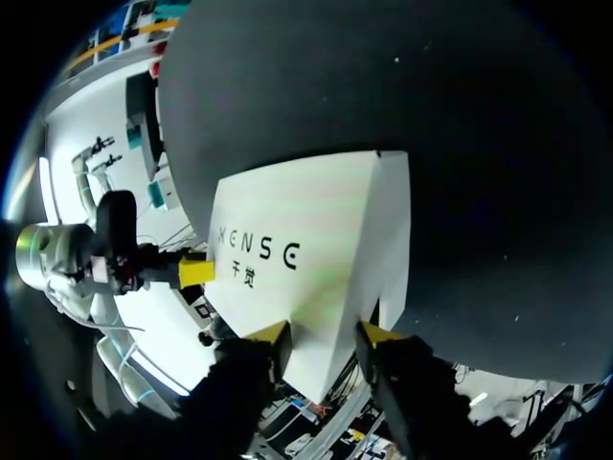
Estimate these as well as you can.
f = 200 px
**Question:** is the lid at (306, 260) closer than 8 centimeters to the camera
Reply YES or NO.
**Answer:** NO.

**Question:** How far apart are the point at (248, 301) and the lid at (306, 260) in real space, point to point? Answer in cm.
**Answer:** 7.1

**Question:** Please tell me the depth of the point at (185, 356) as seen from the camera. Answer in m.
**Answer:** 2.402

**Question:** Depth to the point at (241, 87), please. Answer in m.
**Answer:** 0.162

